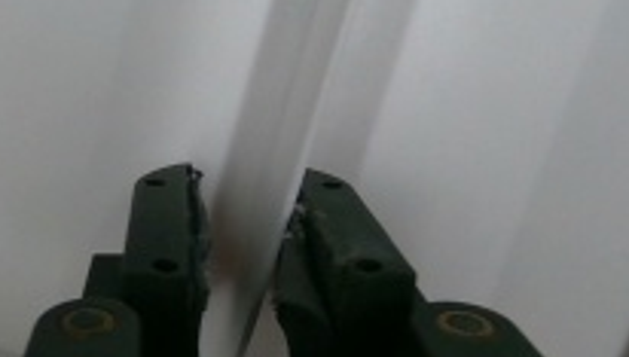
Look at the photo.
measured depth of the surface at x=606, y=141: 19.7 cm
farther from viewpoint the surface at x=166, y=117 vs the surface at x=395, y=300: the surface at x=166, y=117
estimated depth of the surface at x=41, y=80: 16.8 cm
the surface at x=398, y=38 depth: 18.3 cm
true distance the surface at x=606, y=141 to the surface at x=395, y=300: 13.4 cm
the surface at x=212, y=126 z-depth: 17.3 cm
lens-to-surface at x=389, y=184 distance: 18.9 cm
